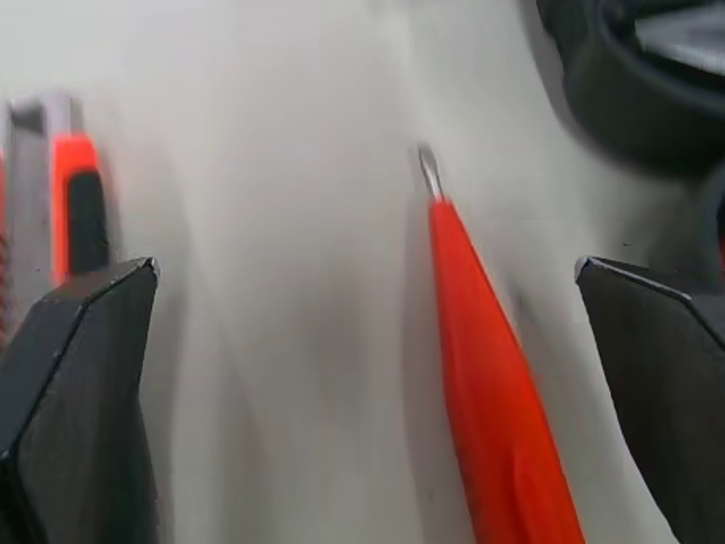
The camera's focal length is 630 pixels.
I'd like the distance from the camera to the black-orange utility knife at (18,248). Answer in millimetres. 124 mm or so.
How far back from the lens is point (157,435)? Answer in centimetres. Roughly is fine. I'd say 11 cm.
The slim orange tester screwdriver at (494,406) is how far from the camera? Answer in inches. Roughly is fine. 4 in, roughly.
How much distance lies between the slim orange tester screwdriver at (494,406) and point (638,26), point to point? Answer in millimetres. I get 100 mm.
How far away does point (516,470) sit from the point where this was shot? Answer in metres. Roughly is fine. It's about 0.11 m away.
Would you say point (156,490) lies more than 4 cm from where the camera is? yes
